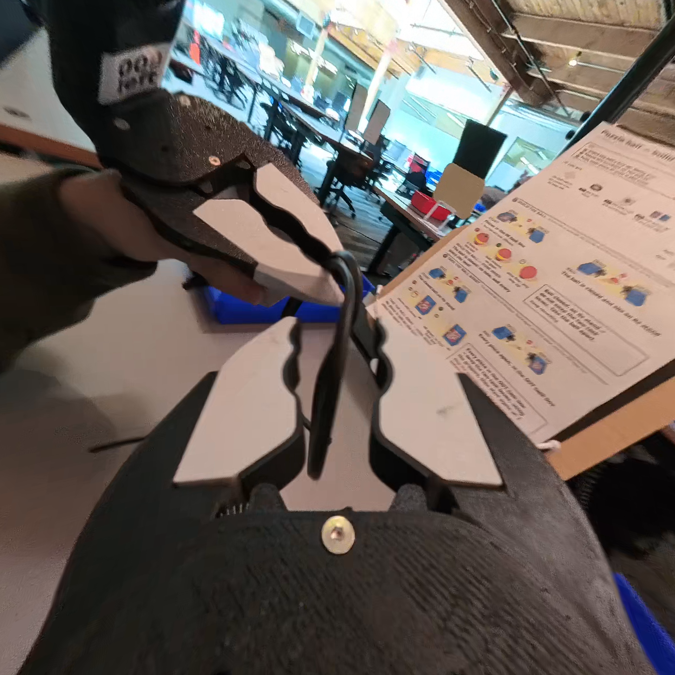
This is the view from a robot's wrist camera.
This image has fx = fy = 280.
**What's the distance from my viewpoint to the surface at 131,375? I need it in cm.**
32.8

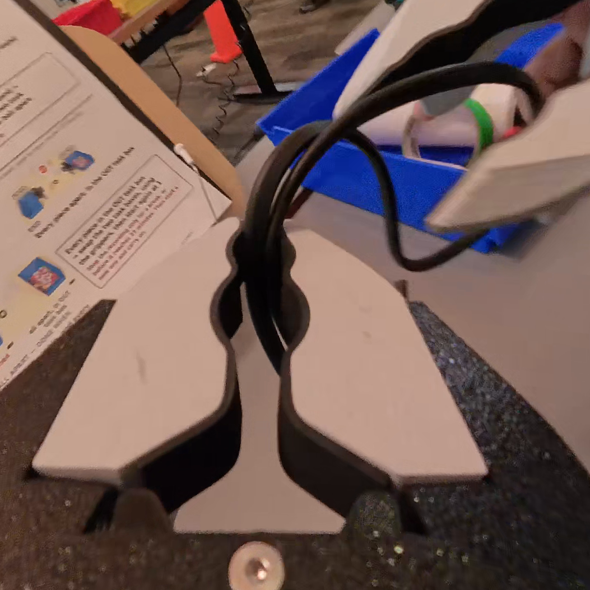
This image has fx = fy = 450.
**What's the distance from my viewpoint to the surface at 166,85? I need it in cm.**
346.6

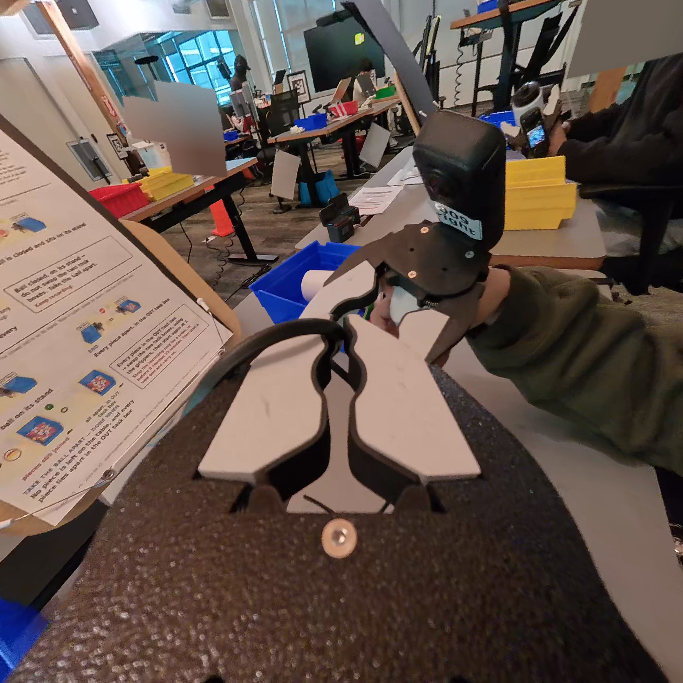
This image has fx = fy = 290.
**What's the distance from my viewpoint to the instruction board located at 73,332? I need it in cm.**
32.9

